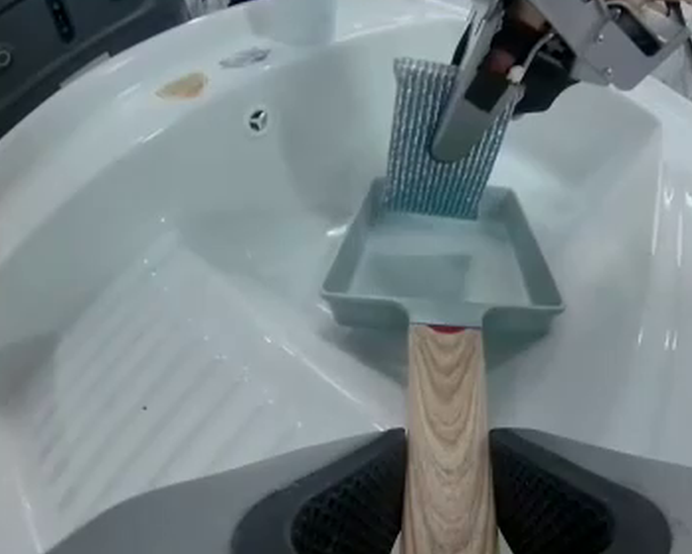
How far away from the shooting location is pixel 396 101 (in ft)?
0.631

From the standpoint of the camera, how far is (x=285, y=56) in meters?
0.227

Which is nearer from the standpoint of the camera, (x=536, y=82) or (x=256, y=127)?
(x=536, y=82)

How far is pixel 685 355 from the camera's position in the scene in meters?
0.117

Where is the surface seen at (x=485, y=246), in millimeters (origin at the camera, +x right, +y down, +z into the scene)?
(133, -31, 268)

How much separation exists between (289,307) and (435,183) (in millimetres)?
152

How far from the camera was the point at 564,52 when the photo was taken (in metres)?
0.127

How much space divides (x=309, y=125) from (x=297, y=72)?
49 millimetres

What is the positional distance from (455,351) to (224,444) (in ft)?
0.370

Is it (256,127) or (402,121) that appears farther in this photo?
(256,127)

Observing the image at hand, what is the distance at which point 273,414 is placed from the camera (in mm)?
127

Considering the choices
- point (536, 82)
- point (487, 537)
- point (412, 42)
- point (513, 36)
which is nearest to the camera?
point (487, 537)

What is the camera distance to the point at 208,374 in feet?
0.473

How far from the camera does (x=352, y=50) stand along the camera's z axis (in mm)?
249

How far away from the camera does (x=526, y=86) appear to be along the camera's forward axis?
0.162m

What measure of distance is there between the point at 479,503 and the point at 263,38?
14.31 inches

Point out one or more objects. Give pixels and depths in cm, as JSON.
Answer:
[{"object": "pan", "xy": [443, 277], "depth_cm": 25.3}]

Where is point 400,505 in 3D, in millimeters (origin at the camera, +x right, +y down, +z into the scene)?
(15, 87, 97)
